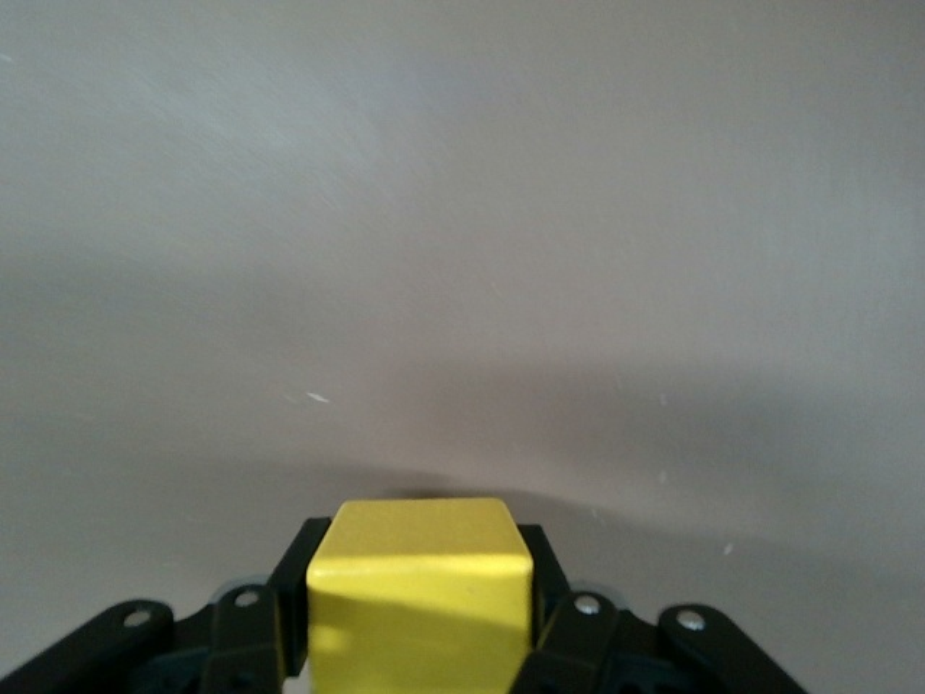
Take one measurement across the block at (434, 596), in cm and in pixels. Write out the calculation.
Real span ≈ 4.9 cm
Edge pixels: (308, 596), (531, 596)
Span in the image = 531 - 308 = 223 px
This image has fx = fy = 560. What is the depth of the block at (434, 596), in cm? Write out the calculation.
Depth = focal length × real span / span in the image = 560 × 4.9 / 223 = 12.3 cm
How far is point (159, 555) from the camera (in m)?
0.201
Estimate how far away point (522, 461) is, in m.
0.189
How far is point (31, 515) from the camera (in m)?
0.201
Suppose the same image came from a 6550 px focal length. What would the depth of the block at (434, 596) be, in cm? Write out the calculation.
Depth = focal length × real span / span in the image = 6550 × 4.9 / 223 = 143.9 cm
